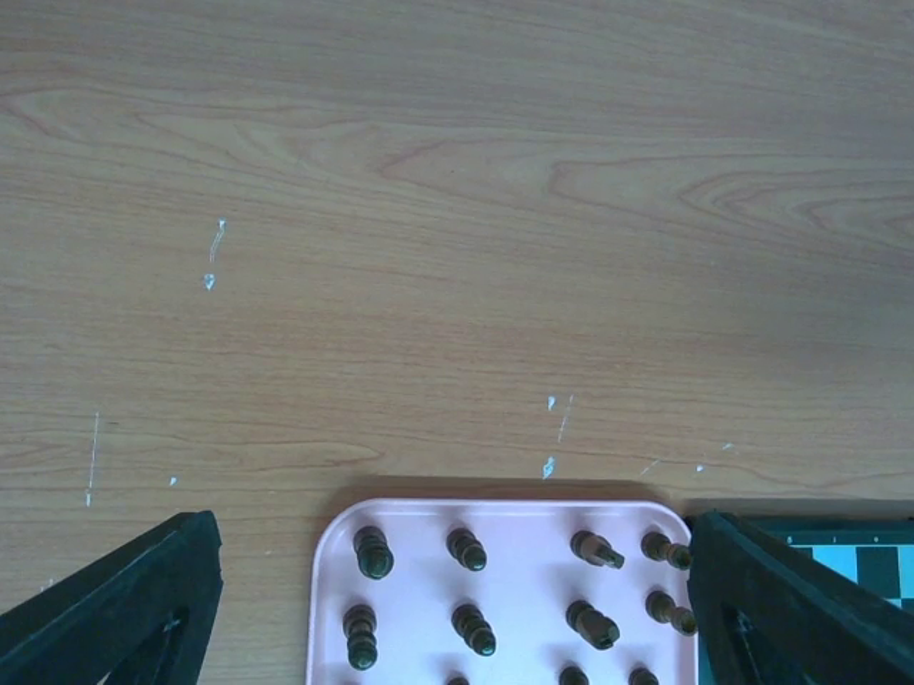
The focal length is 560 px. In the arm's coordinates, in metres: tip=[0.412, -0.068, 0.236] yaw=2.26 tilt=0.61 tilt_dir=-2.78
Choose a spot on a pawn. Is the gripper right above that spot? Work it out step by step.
Pawn: pixel (464, 548)
Where the gripper would land: (367, 463)
Gap right in the picture ≈ 0.050 m
Gap up in the picture ≈ -0.042 m
Picture right, in the arm's axes = (cos(yaw), sin(yaw)) = (cos(2.26), sin(2.26)) = (-0.636, 0.772)
Picture up, in the arm's axes = (-sin(yaw), cos(yaw)) = (-0.772, -0.636)
Move = gap right * picture right + gap up * picture up = 0.050 * (-0.636, 0.772) + (-0.042) * (-0.772, -0.636) = (0.001, 0.065) m
Target = tip + move = (0.412, -0.068) + (0.001, 0.065) = (0.413, -0.003) m
Distance to move = sqrt(0.001^2 + 0.065^2) = 0.065 m
Lined up (within 0.02 m)? 0.065 >= 0.02, so no
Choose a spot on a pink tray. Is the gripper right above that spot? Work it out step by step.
Pink tray: pixel (531, 578)
Where the gripper would land: (367, 463)
Gap right in the picture ≈ 0.094 m
Gap up in the picture ≈ -0.066 m
Picture right, in the arm's axes = (cos(yaw), sin(yaw)) = (cos(2.26), sin(2.26)) = (-0.636, 0.772)
Picture up, in the arm's axes = (-sin(yaw), cos(yaw)) = (-0.772, -0.636)
Move = gap right * picture right + gap up * picture up = 0.094 * (-0.636, 0.772) + (-0.066) * (-0.772, -0.636) = (-0.009, 0.115) m
Target = tip + move = (0.412, -0.068) + (-0.009, 0.115) = (0.403, 0.047) m
Distance to move = sqrt((-0.009)^2 + 0.115^2) = 0.115 m
Lined up (within 0.02 m)? 0.115 >= 0.02, so no
